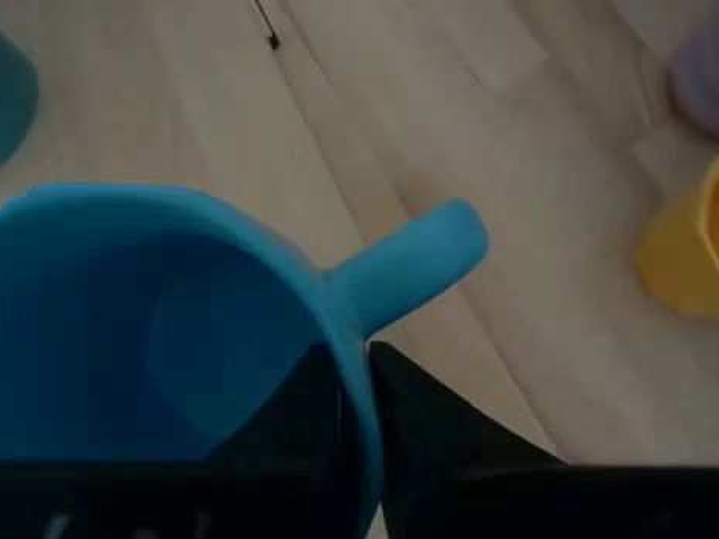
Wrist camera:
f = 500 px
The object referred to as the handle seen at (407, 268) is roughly three centimetres long.
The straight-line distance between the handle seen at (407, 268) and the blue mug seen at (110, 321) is nine centimetres.
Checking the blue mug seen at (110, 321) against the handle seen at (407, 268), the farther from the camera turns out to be the blue mug.
